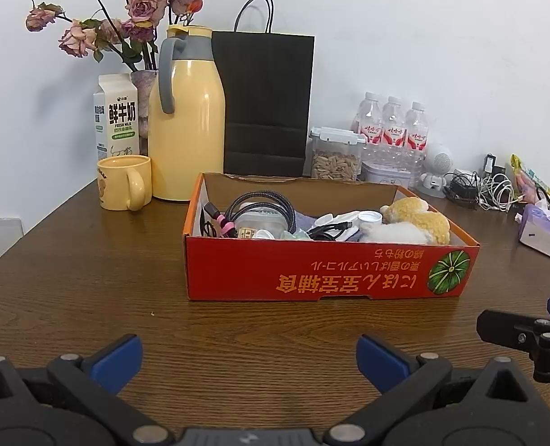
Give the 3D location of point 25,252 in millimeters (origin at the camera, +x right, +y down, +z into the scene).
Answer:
(-342, 33, 371)

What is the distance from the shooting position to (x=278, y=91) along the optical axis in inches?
25.88

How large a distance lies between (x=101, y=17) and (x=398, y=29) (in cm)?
73.6

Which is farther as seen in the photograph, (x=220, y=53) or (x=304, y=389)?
(x=220, y=53)

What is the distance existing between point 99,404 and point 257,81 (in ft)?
2.228

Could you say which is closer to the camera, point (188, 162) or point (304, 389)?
point (304, 389)

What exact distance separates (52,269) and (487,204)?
96.8cm

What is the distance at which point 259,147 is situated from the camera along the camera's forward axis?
27.53 inches

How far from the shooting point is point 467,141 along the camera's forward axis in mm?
825

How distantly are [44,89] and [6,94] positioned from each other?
0.147m

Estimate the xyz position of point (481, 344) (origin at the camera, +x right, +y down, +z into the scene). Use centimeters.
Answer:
(22.1, 12.1, 28.8)

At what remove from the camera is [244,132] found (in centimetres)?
68.8

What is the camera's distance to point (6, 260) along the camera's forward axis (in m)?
0.344

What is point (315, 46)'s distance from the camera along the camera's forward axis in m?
0.723

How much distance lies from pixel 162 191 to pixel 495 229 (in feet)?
2.299

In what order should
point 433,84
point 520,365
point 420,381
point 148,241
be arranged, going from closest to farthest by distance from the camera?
point 420,381
point 520,365
point 148,241
point 433,84

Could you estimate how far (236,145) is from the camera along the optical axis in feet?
2.285

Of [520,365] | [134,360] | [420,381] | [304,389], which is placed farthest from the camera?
[520,365]

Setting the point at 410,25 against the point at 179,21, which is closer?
the point at 179,21

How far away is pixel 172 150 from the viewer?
0.543 metres

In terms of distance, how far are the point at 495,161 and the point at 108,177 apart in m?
0.982

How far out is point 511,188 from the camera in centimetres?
77.4

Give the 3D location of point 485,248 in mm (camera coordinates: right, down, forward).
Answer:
(388, 37, 529)
